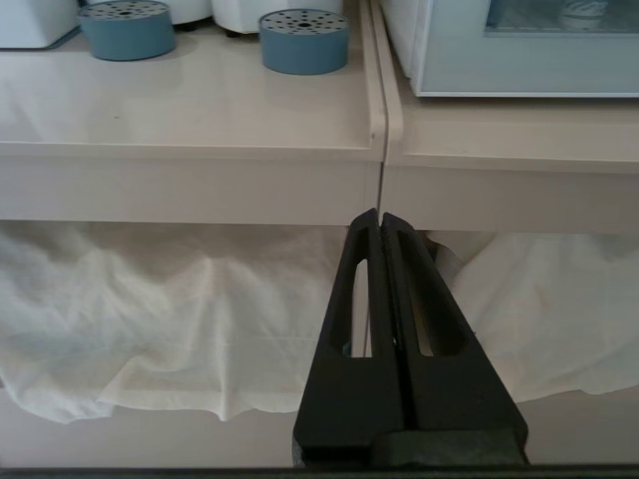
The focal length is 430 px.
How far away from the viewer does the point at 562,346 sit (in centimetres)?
72.3

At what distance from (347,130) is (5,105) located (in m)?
0.380

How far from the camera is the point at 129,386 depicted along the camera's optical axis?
77.2cm

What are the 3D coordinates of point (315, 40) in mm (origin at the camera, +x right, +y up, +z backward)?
(-5, 244, -537)

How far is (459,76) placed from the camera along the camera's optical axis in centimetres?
46.9

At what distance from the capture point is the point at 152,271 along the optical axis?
2.353 ft

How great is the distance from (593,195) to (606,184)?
0.053ft

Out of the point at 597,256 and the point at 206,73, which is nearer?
the point at 206,73

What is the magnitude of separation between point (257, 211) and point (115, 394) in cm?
50.5

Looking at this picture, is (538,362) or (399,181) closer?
(399,181)

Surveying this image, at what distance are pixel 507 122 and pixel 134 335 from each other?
2.234 feet

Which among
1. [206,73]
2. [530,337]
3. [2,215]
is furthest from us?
[530,337]

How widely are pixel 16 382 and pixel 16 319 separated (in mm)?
108

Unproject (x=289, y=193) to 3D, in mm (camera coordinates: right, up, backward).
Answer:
(-31, 49, -463)

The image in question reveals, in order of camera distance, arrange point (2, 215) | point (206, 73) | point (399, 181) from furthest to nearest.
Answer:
point (206, 73), point (2, 215), point (399, 181)

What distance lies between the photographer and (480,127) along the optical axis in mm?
457

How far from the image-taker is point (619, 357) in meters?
0.718

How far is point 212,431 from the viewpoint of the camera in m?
0.852

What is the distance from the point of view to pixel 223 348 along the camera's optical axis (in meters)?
0.737

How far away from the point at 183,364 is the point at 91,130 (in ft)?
1.471

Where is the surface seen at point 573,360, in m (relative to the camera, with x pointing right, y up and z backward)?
(0.439, -0.209, -0.724)

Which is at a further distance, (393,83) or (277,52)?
(277,52)

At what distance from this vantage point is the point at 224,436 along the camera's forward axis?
86.3cm
